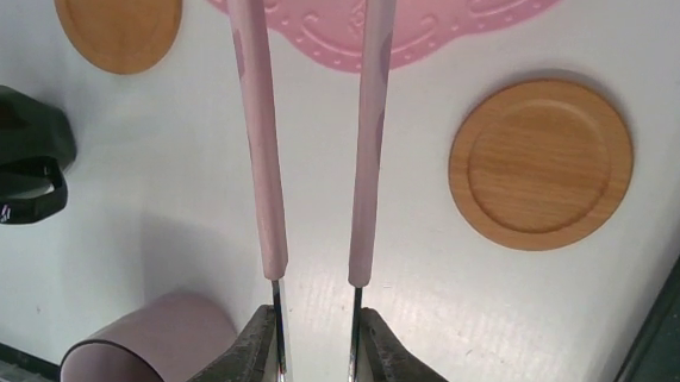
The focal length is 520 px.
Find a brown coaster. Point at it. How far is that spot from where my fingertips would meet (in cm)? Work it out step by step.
Where the fingertips would meet: at (320, 315), depth ≈ 14.9 cm
Brown coaster: at (541, 167), depth ≈ 26.6 cm
Forward = object depth − fingertip depth = 26.6 − 14.9 = 11.7 cm
Right of the fingertips ≈ 11.3 cm
Down from the fingertips ≈ -6.4 cm
Total distance = √(forward² + right² + down²) = √(11.7² + 11.3² + (-6.4)²) = 17.5 cm
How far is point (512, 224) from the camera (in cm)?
28.0
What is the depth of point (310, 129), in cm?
30.3
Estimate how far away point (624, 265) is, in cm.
27.4
